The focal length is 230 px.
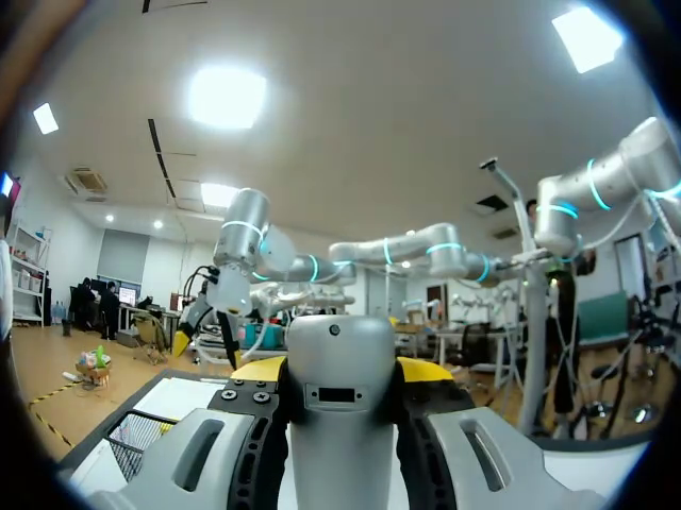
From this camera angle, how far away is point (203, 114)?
4.513 feet

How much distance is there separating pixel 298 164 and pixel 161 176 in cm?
204.0

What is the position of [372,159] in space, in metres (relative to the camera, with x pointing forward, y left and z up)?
(2.296, -0.296, 1.139)

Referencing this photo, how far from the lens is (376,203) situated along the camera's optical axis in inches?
127.65

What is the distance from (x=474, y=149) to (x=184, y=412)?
9.025 ft

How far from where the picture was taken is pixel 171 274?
3778mm

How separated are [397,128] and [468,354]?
8.697ft

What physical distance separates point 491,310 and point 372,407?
11.506 feet

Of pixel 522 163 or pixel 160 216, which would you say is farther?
pixel 160 216

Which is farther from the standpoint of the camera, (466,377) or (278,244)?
(466,377)

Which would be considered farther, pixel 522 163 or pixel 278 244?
pixel 522 163

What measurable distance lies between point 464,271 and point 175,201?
13.290 ft

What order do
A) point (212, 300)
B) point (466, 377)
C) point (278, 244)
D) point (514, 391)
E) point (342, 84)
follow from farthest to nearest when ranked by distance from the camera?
1. point (466, 377)
2. point (514, 391)
3. point (342, 84)
4. point (278, 244)
5. point (212, 300)

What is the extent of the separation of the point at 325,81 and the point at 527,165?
240.8 cm

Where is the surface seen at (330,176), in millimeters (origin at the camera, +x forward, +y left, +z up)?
(2641, 194, 1064)

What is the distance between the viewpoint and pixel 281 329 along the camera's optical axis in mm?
1643

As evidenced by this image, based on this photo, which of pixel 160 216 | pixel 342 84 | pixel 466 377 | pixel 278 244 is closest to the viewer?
pixel 278 244

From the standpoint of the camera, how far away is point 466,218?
340.8 cm

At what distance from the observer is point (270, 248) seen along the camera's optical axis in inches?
19.85

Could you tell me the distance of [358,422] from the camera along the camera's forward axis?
0.233ft

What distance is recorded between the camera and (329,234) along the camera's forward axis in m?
4.400

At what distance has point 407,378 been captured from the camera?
7.9cm

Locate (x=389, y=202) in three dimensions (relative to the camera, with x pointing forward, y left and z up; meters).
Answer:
(3.178, -0.642, 0.887)
